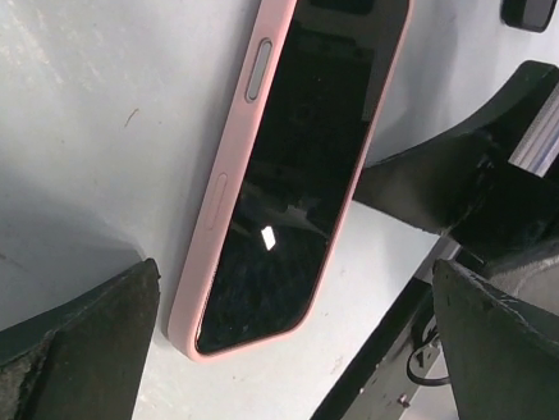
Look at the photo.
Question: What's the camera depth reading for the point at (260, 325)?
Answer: 189 millimeters

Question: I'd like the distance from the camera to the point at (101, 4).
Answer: 113 millimeters

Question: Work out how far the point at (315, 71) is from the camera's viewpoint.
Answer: 161 millimeters

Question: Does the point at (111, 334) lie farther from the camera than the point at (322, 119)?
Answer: No

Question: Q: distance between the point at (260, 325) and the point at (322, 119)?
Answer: 80 millimeters

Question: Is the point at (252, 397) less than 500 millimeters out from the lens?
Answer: Yes

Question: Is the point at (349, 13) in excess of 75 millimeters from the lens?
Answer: Yes

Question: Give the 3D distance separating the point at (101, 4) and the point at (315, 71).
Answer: 71 millimeters

